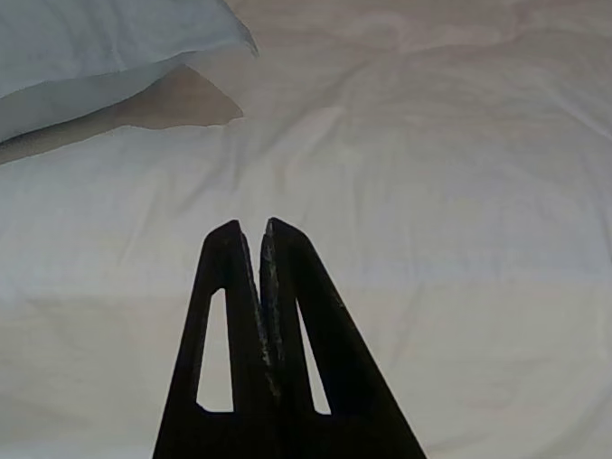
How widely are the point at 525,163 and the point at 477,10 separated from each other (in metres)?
0.279

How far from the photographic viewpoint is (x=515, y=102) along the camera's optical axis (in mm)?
497

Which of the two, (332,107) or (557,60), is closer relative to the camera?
(332,107)

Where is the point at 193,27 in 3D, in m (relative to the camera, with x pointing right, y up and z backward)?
(-0.070, 0.124, -0.358)

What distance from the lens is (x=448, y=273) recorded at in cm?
38.9

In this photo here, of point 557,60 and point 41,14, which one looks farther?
point 557,60

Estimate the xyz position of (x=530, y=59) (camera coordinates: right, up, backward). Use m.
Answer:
(0.197, 0.151, -0.564)

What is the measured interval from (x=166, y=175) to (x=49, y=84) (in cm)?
9.8

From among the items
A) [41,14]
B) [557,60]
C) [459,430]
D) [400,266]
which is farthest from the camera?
[557,60]

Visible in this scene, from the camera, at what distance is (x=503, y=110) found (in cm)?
48.5

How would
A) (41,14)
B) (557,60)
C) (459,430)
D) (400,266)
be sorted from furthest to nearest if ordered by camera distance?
(557,60) > (459,430) > (400,266) > (41,14)

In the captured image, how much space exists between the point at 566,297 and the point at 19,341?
0.362 m

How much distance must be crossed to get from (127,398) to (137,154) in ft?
0.584

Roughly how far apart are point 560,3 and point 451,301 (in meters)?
0.436

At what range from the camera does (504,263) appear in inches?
15.56

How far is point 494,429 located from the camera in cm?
45.4

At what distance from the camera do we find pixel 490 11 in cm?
65.1

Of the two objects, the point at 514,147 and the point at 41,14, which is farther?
the point at 514,147

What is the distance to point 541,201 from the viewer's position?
420 mm

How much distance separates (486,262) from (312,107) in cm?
17.4

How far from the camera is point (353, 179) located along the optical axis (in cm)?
41.0

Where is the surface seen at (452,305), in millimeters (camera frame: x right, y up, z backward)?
(93, -50, -393)

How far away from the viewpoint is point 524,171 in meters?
0.434
